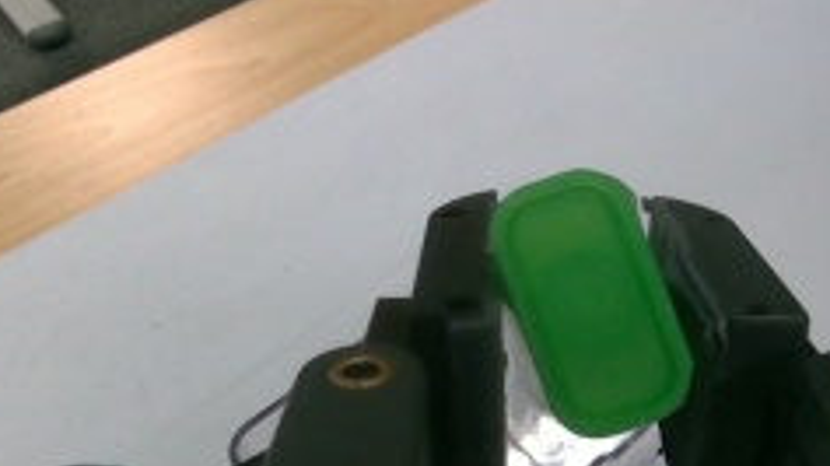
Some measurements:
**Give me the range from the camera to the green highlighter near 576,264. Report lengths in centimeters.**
9.2cm

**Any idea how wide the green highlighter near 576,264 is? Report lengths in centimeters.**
1.8cm

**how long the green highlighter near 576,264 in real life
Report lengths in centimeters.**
3.2cm

